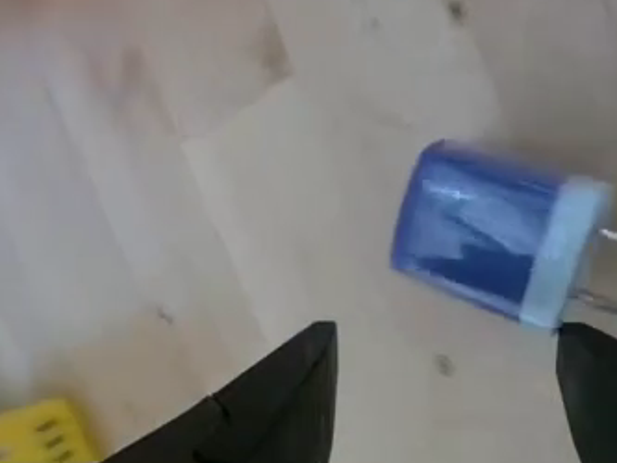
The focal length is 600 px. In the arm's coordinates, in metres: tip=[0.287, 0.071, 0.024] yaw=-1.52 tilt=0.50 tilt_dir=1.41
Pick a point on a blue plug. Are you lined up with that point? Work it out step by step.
Blue plug: at (506, 260)
Where the gripper would land: (504, 290)
Error right in the picture ≈ 0.011 m
Error up in the picture ≈ 0.016 m
Picture right, in the arm's axes = (cos(yaw), sin(yaw)) = (cos(-1.52), sin(-1.52)) = (0.051, -0.999)
Picture up, in the arm's axes = (-sin(yaw), cos(yaw)) = (0.999, 0.051)
Move = error right × picture right + error up × picture up = 0.011 × (0.051, -0.999) + 0.016 × (0.999, 0.051) = (0.017, -0.010) m
Target = tip + move = (0.287, 0.071) + (0.017, -0.010) = (0.304, 0.061) m
Distance to move = √(0.017² + (-0.010)²) = 0.01972 m
Lined up (within 0.02 m)? 0.01972 < 0.02, so yes
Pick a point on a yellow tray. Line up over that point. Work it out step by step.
Yellow tray: at (13, 436)
Where the gripper would land: (504, 290)
Error right in the picture ≈ -0.177 m
Error up in the picture ≈ -0.080 m
Picture right, in the arm's axes = (cos(yaw), sin(yaw)) = (cos(-1.52), sin(-1.52)) = (0.051, -0.999)
Picture up, in the arm's axes = (-sin(yaw), cos(yaw)) = (0.999, 0.051)
Move = error right × picture right + error up × picture up = -0.177 × (0.051, -0.999) + (-0.080) × (0.999, 0.051) = (-0.089, 0.173) m
Target = tip + move = (0.287, 0.071) + (-0.089, 0.173) = (0.198, 0.244) m
Distance to move = √((-0.089)² + 0.173²) = 0.195 m
Lined up already (within 0.02 m)? 0.195 ≥ 0.02, so no
